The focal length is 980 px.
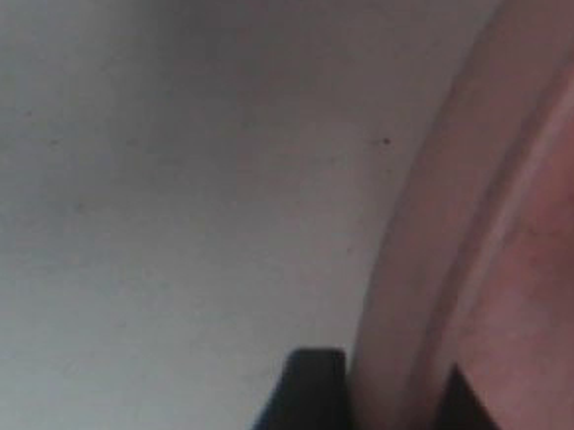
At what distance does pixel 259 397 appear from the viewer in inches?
7.99

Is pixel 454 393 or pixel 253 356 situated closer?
pixel 454 393

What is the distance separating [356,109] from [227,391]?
62mm

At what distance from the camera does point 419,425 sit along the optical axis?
0.315 ft

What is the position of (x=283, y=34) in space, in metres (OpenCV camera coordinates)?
(-0.001, -0.033, 0.180)

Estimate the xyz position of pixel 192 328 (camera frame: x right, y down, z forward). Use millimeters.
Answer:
(-18, 22, 193)

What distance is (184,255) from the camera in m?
0.187

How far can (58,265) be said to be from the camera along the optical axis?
0.590 feet

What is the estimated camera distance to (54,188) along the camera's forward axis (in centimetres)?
17.5

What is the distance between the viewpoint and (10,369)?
183mm

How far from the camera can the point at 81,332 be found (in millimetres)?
186

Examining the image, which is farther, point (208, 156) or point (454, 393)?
point (208, 156)

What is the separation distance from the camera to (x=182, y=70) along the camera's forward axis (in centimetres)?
17.6

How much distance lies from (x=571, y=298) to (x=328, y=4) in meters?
0.083

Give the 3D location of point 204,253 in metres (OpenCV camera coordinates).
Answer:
(-0.016, 0.007, 0.188)

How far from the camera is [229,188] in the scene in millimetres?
186

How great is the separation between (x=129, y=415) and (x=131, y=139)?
0.179 feet

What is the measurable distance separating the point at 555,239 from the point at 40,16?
94mm

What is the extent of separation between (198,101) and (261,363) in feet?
0.184

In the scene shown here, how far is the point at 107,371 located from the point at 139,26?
0.065 meters
